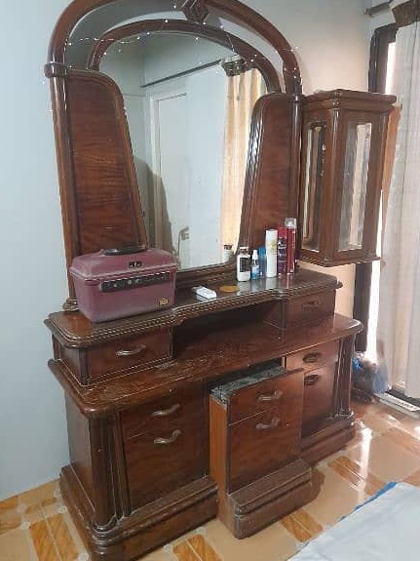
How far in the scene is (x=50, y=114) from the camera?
1411mm

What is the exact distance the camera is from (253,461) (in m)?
1.52

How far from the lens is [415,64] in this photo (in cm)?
195

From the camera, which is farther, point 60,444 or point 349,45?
point 349,45

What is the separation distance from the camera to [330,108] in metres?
1.71

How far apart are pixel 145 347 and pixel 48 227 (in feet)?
1.77

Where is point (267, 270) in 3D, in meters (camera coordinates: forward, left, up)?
(1.84, -0.24, 0.04)

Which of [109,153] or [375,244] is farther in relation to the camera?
[375,244]

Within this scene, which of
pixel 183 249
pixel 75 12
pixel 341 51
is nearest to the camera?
pixel 75 12

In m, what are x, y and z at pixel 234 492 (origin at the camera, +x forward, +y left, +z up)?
(1.50, -0.08, -0.73)

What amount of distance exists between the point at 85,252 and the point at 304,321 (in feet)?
2.97

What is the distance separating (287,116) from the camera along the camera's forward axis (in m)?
1.83

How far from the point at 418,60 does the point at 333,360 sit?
4.57ft

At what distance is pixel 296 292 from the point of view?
1689 millimetres

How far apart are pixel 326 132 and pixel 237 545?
156cm

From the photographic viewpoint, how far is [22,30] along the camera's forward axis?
1327 millimetres

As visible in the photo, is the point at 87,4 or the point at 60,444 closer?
the point at 87,4

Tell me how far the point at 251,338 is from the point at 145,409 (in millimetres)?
511

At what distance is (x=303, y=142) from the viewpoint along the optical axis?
74.0 inches

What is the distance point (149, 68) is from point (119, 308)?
0.84 meters

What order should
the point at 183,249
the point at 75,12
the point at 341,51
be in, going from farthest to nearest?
the point at 341,51, the point at 183,249, the point at 75,12

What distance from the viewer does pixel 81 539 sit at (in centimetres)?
150

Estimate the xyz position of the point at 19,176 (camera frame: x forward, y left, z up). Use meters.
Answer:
(1.40, 0.62, 0.34)
